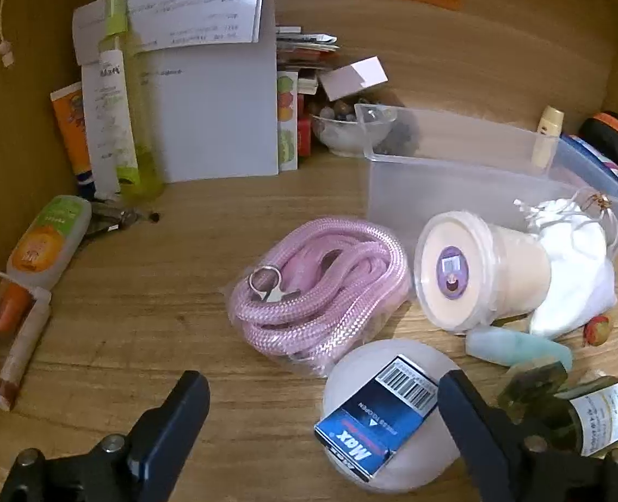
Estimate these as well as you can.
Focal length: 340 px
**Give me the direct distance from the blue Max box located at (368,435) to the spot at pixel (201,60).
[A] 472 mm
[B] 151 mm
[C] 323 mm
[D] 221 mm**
C

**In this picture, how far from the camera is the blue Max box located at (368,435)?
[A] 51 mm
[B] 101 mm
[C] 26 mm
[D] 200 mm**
B

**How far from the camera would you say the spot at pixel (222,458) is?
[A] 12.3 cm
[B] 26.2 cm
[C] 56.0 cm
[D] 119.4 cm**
A

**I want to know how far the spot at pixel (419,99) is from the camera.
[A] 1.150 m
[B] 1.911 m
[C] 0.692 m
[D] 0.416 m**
D

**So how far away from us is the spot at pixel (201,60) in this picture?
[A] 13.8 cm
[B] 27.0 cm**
B

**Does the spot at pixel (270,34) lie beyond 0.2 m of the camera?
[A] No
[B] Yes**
B

